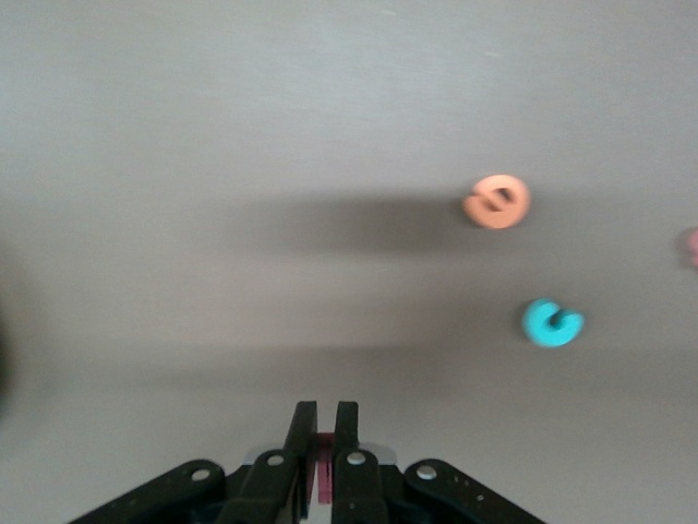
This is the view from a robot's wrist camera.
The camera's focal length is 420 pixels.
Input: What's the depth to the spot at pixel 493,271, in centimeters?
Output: 21.5 centimeters
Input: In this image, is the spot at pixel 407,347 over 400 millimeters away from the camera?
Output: no
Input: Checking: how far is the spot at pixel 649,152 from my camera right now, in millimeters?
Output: 194 millimeters
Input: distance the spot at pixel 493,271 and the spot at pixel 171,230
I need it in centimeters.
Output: 16.9 centimeters
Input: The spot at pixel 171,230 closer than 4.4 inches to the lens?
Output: no
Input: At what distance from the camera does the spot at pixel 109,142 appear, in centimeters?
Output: 21.4 centimeters
